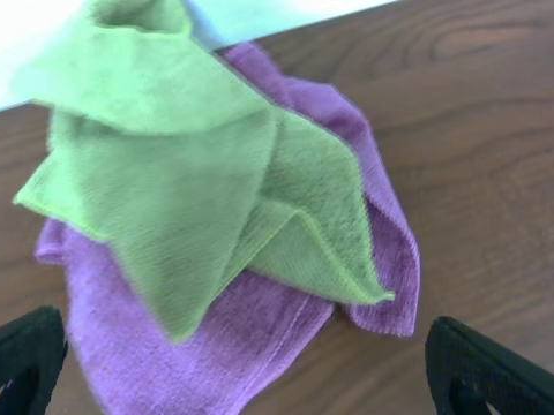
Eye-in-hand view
If a person nudged the green cloth at pixel (189,173) into line with the gripper, toward which side of the image would they nudge it?

right

Assuming the fingertips can cover 20 cm in a straight line, is the purple cloth at pixel (150,376) close enough for them to reach? Reply YES or NO.

YES.

Quick question: up or down in the image to get the gripper closer to the green cloth at pixel (189,173)?

up

